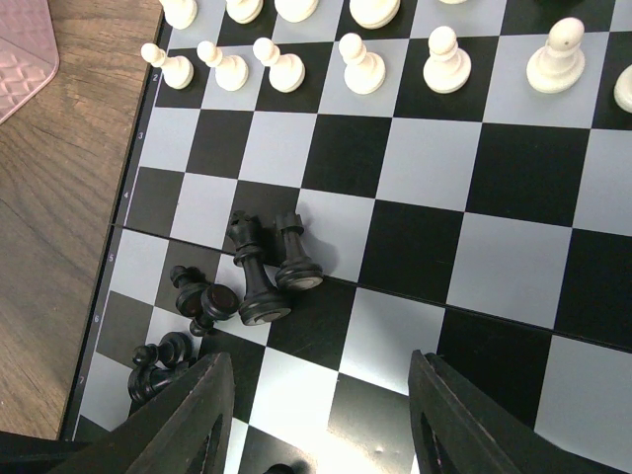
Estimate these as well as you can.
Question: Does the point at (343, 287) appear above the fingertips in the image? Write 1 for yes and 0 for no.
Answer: 1

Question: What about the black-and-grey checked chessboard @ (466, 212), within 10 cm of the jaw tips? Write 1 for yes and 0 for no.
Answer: 1

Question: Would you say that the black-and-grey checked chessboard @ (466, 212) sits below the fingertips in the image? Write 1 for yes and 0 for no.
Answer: 0

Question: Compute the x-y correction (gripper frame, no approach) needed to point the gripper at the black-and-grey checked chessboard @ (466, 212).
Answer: 4.9 cm to the right and 2.4 cm up

